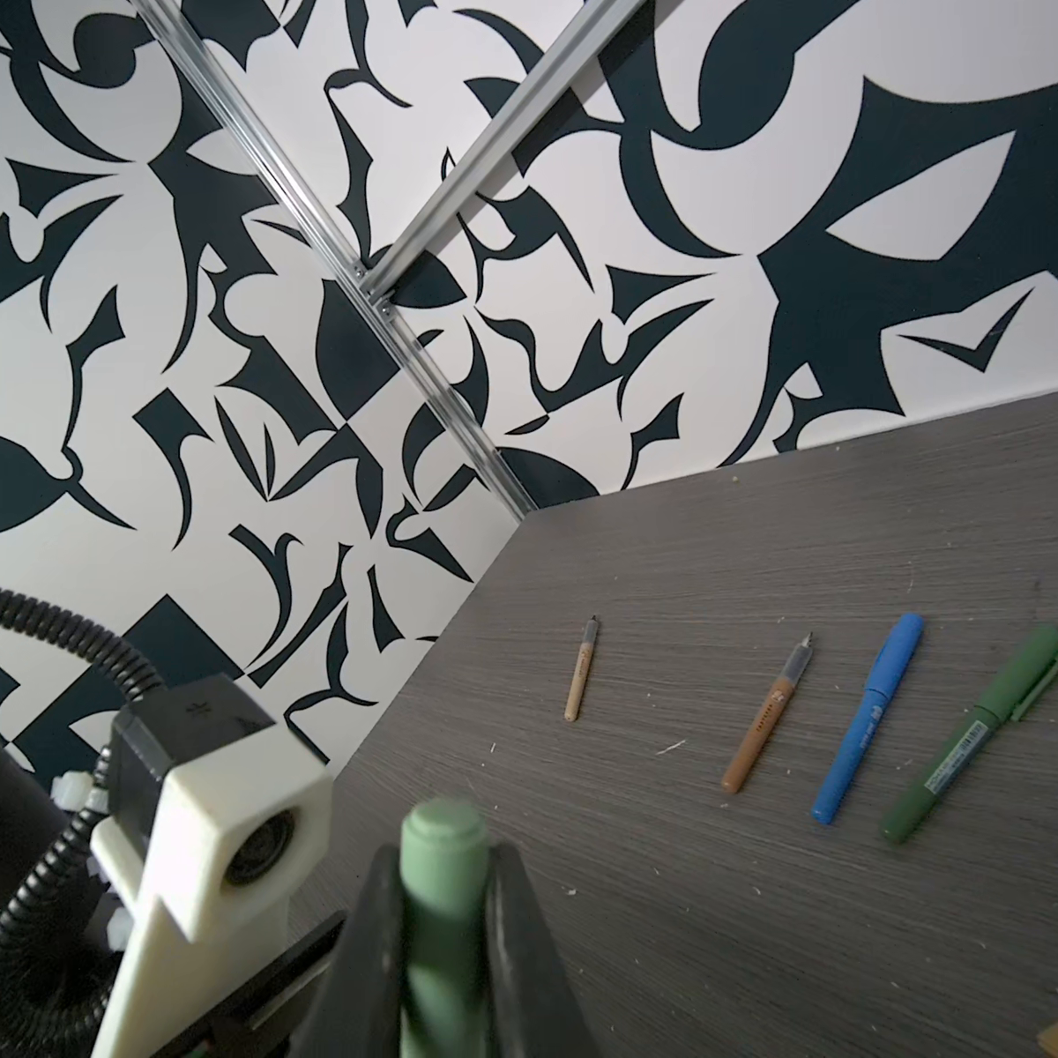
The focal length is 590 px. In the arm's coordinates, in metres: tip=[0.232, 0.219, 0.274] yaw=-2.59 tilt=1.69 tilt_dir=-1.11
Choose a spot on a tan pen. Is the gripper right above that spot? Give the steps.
Tan pen: pixel (784, 685)
Going straight down, the gripper lands: below the image
Error right in the image ≈ 0.098 m
Error up in the image ≈ 0.267 m
Image right, in the arm's axes = (cos(yaw), sin(yaw)) = (cos(-2.59), sin(-2.59)) = (-0.852, -0.524)
Image up, in the arm's axes = (-sin(yaw), cos(yaw)) = (0.524, -0.852)
Move = error right × image right + error up × image up = 0.098 × (-0.852, -0.524) + 0.267 × (0.524, -0.852) = (0.056, -0.279) m
Goal = tip + move = (0.232, 0.219) + (0.056, -0.279) = (0.288, -0.060) m
Length of the move = √(0.056² + (-0.279)²) = 0.285 m
Lined up (within 0.02 m)? 0.285 ≥ 0.02, so no
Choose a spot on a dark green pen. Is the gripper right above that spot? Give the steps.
Dark green pen: pixel (1007, 699)
Going straight down, the gripper lands: below the image
Error right in the image ≈ 0.170 m
Error up in the image ≈ 0.182 m
Image right, in the arm's axes = (cos(yaw), sin(yaw)) = (cos(-2.59), sin(-2.59)) = (-0.852, -0.524)
Image up, in the arm's axes = (-sin(yaw), cos(yaw)) = (0.524, -0.852)
Move = error right × image right + error up × image up = 0.170 × (-0.852, -0.524) + 0.182 × (0.524, -0.852) = (-0.049, -0.244) m
Goal = tip + move = (0.232, 0.219) + (-0.049, -0.244) = (0.183, -0.025) m
Length of the move = √((-0.049)² + (-0.244)²) = 0.249 m
Lined up (within 0.02 m)? 0.249 ≥ 0.02, so no
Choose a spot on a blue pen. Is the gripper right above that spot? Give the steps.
Blue pen: pixel (901, 641)
Going straight down, the gripper lands: below the image
Error right in the image ≈ 0.163 m
Error up in the image ≈ 0.245 m
Image right, in the arm's axes = (cos(yaw), sin(yaw)) = (cos(-2.59), sin(-2.59)) = (-0.852, -0.524)
Image up, in the arm's axes = (-sin(yaw), cos(yaw)) = (0.524, -0.852)
Move = error right × image right + error up × image up = 0.163 × (-0.852, -0.524) + 0.245 × (0.524, -0.852) = (-0.010, -0.294) m
Goal = tip + move = (0.232, 0.219) + (-0.010, -0.294) = (0.222, -0.075) m
Length of the move = √((-0.010)² + (-0.294)²) = 0.294 m
Lined up (within 0.02 m)? 0.294 ≥ 0.02, so no
